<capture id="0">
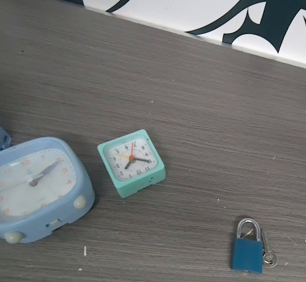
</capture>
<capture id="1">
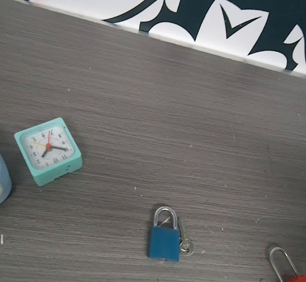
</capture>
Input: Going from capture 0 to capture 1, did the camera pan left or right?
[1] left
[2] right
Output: 2
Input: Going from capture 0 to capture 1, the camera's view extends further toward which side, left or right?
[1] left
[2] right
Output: 2
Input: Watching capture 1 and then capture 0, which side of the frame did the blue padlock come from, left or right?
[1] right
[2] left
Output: 2
